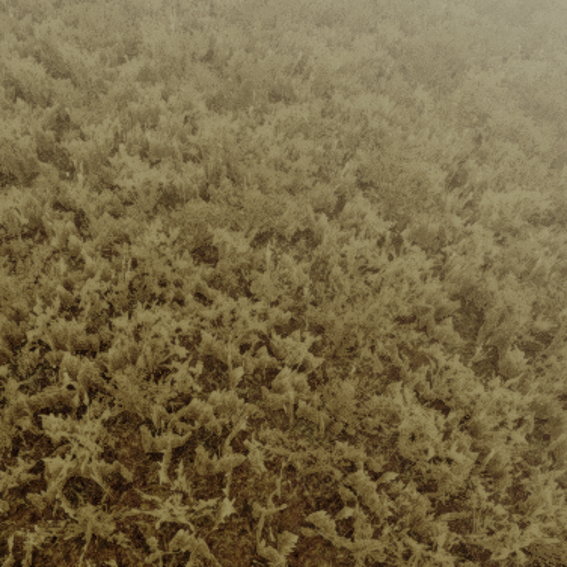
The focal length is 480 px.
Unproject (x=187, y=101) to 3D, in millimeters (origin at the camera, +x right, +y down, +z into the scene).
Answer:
(-1294, -2414, 6331)

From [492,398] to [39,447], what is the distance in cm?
362

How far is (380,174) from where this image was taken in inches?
231

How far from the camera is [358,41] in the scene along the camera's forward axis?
7.42 metres

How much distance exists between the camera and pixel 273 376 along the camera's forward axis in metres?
4.32

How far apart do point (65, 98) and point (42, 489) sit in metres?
4.59

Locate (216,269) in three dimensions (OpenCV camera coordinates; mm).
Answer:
(-681, -141, 4735)

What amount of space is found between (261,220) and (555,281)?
321cm

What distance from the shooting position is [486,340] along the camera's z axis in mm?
4887

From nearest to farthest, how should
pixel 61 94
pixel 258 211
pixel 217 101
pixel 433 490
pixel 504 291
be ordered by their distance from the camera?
pixel 433 490
pixel 504 291
pixel 258 211
pixel 61 94
pixel 217 101

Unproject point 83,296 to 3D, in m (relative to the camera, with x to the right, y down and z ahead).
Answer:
(-1.75, 0.11, 4.07)

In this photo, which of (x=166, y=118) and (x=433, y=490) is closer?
(x=433, y=490)

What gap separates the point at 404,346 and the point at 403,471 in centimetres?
121

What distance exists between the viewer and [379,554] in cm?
333

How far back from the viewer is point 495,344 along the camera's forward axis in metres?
4.97

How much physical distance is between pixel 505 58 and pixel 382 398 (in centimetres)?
778

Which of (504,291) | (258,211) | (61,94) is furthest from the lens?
(61,94)

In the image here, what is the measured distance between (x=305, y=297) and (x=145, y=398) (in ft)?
6.17

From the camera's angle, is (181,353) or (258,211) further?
(258,211)

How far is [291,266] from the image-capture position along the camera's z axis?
195 inches

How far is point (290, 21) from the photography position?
776 cm

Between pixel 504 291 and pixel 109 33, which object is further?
pixel 109 33

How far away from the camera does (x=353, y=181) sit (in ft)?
19.5
